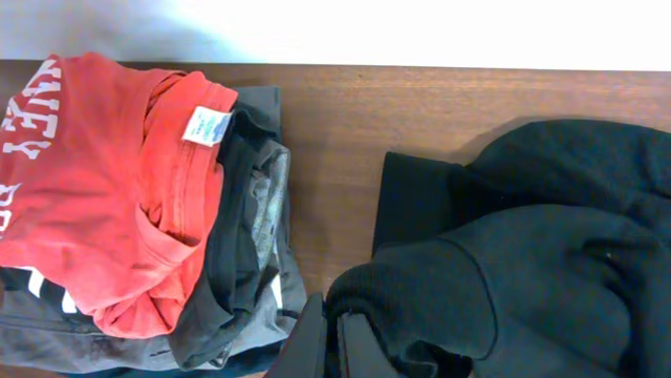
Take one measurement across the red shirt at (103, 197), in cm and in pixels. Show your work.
Physical size ≈ 21.7 cm
Opposite edges: (83, 312), (127, 68)
Apparent size = √((127 - 83)² + (312 - 68)²) = 248 px
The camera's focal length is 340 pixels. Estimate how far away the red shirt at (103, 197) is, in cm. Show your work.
Depth = focal length · physical size / apparent size = 340 · 21.7 / 248 = 29.8 cm
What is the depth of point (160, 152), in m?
0.278
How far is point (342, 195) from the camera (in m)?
0.371
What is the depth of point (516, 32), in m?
0.339
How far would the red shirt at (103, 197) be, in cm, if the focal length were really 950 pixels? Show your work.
Depth = focal length · physical size / apparent size = 950 · 21.7 / 248 = 83.1 cm
